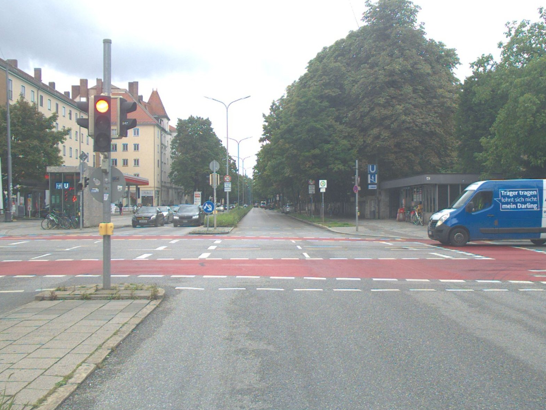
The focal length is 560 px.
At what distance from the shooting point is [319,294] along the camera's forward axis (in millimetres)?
9612

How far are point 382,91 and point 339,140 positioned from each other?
5172 millimetres

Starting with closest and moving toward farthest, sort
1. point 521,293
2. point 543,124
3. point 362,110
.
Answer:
point 521,293 < point 543,124 < point 362,110

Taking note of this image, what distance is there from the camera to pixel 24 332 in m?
6.41

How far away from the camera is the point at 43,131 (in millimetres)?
50730

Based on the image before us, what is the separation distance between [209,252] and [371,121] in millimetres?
32396

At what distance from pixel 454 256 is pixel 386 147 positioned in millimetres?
30284

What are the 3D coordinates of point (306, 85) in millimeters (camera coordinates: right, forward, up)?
(3148, 53216, 10721)

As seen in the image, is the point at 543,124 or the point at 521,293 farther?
the point at 543,124

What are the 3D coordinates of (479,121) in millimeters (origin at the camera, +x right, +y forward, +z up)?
(14219, 38713, 5460)

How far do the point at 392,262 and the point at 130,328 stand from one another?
9.35m

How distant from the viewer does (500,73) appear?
2896cm

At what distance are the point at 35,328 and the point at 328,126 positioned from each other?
148 feet

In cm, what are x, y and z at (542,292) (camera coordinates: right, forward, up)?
(478, 1000, -148)

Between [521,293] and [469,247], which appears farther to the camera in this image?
[469,247]

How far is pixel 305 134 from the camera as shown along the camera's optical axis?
46.1 metres

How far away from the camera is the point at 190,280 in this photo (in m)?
11.4

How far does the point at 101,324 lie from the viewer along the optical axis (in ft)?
22.5

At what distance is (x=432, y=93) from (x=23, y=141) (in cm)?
3593

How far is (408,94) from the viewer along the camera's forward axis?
150ft

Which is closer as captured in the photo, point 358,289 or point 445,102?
point 358,289

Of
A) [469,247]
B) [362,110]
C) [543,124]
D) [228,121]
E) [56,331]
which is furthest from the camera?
[228,121]

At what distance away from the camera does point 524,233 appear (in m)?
21.0
